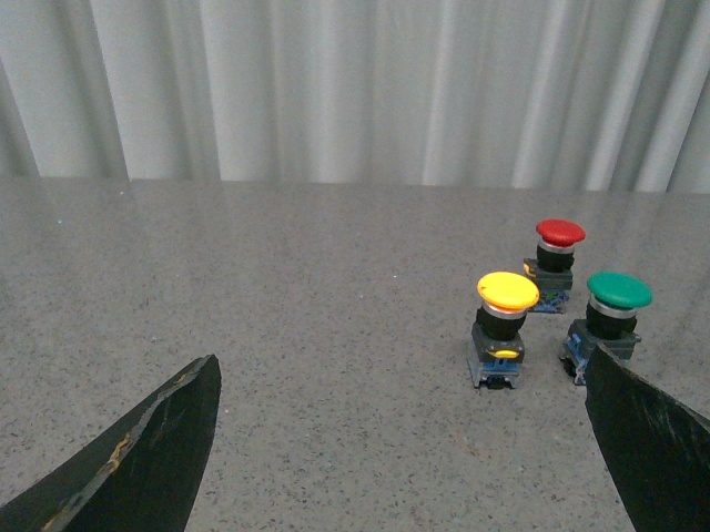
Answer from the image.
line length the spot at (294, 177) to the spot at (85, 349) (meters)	0.448
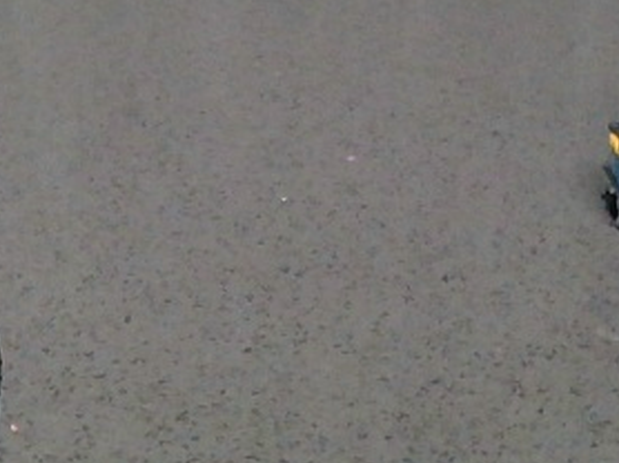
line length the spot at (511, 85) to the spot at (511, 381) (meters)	0.248
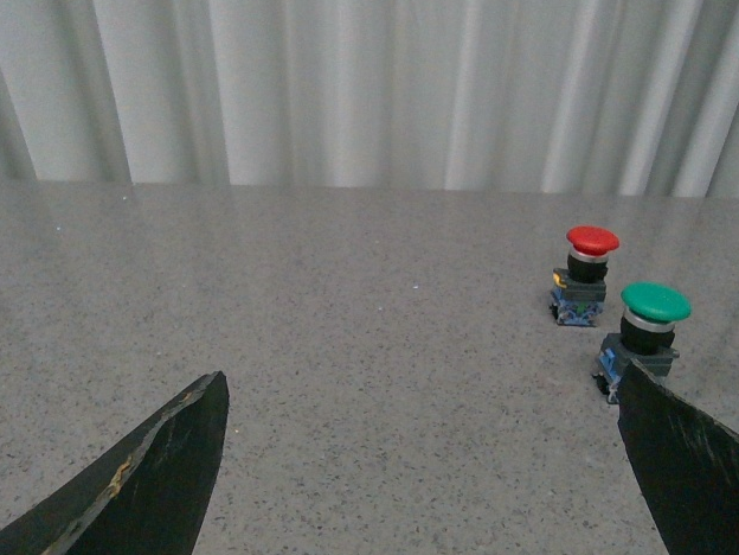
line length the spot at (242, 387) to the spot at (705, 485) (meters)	0.280
